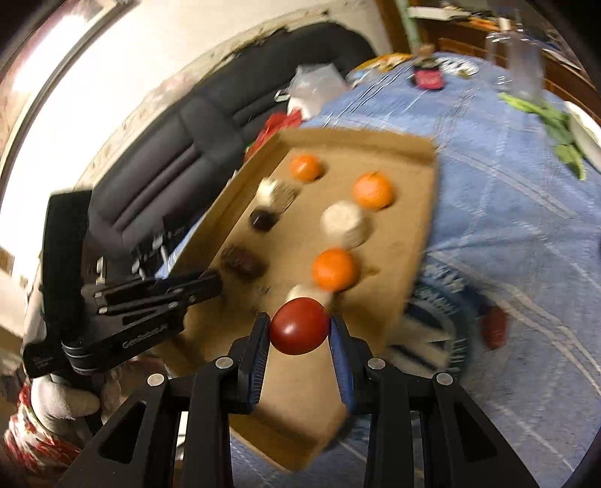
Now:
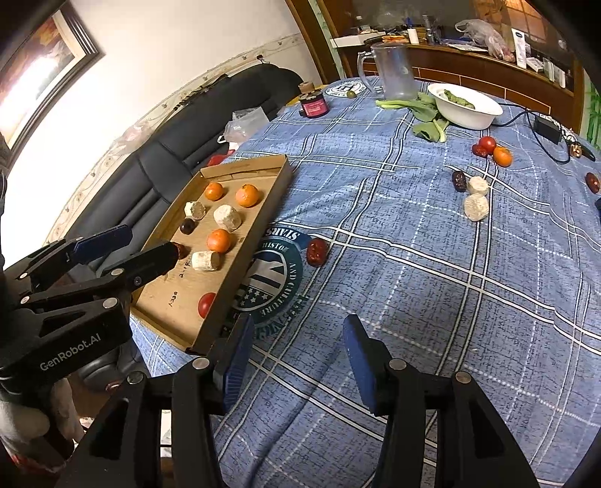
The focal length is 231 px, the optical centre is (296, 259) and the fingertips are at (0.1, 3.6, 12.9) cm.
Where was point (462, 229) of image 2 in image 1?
out of view
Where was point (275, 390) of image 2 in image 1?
out of view
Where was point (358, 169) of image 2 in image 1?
[517, 192]
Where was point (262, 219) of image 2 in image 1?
[416, 244]
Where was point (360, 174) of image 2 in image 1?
[523, 201]
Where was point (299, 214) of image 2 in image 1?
[462, 248]
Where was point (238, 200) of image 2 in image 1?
[361, 195]
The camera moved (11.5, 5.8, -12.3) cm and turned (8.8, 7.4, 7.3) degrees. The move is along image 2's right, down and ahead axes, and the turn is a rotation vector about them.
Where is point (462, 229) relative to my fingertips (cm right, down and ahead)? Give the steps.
Same point in image 1: out of view, so can't triangulate
Depth by eye ≈ 20.5 cm
Right of the camera ≈ 18.3 cm
Down from the camera ≈ -3.3 cm
From the fingertips = (right, down, depth) − fingertips = (18.3, -3.3, 20.5) − (0.1, 3.6, 12.9) = (18.2, -6.9, 7.6) cm
Between the fingers? no
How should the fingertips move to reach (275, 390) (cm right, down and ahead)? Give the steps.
Same point in image 1: out of view, so can't triangulate
Depth by eye ≈ 18.3 cm
Right of the camera ≈ -1.9 cm
Down from the camera ≈ 11.8 cm
From the fingertips = (right, down, depth) − fingertips = (-1.9, 11.8, 18.3) − (0.1, 3.6, 12.9) = (-2.0, 8.2, 5.4) cm
Between the fingers? no
